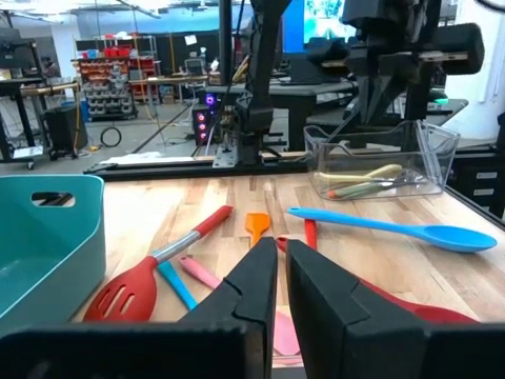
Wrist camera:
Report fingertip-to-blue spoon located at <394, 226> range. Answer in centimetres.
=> 43.8cm
